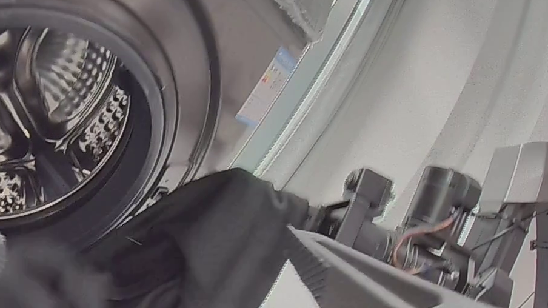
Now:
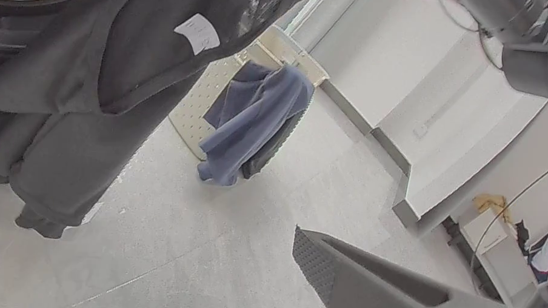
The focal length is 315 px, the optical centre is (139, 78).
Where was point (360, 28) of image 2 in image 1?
[328, 160]
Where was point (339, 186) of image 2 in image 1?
out of view
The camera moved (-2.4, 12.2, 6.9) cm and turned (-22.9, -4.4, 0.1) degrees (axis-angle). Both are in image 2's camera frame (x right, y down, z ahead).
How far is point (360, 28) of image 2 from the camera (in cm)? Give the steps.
Same point in image 1: (328, 160)
Lens distortion: too large to triangulate
Depth ≈ 190.4 cm
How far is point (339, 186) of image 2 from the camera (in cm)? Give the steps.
Same point in image 1: out of view, so can't triangulate
Depth ≈ 120.2 cm
